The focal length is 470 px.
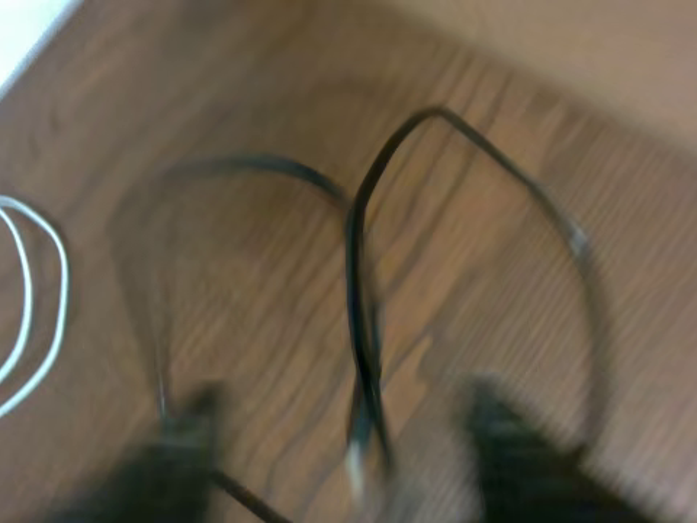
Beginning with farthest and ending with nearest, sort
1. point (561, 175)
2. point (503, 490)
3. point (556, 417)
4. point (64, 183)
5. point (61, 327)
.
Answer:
point (64, 183) → point (61, 327) → point (561, 175) → point (556, 417) → point (503, 490)

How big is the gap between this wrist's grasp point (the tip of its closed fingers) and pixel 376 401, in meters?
0.16

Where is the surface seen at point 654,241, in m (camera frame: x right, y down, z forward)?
(0.158, -0.010, 0.247)

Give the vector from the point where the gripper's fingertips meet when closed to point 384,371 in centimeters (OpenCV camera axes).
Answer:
(2.2, 2.4, 15.6)

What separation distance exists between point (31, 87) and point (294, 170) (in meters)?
0.21

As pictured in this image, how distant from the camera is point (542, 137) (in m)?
0.27

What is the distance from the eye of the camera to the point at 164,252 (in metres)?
0.28

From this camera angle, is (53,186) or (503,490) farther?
(53,186)

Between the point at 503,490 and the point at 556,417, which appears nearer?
the point at 503,490

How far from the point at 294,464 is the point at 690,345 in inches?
8.18

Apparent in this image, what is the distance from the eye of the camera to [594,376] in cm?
23.7

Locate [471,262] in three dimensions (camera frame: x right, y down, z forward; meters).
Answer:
(0.066, 0.000, 0.257)

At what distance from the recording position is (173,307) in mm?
275

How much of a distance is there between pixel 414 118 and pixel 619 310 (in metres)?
0.15

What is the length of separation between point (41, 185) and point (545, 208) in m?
0.32

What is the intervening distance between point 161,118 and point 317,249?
14.0cm

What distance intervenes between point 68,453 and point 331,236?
0.20m

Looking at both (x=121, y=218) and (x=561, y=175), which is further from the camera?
(x=121, y=218)

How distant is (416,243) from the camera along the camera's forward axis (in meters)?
0.26

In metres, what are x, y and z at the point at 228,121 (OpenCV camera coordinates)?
(-0.076, -0.089, 0.297)

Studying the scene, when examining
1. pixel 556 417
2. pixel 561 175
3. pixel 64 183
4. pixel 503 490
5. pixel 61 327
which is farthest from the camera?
pixel 64 183

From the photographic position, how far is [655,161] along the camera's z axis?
10.05 inches

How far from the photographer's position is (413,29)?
292mm

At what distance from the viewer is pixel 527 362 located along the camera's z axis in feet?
0.80

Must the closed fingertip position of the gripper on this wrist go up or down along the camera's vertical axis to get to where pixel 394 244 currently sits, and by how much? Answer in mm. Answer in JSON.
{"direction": "up", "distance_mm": 44}

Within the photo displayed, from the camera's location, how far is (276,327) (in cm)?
26.4

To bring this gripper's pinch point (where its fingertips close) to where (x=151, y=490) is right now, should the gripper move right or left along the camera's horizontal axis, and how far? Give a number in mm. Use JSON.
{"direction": "left", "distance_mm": 23}
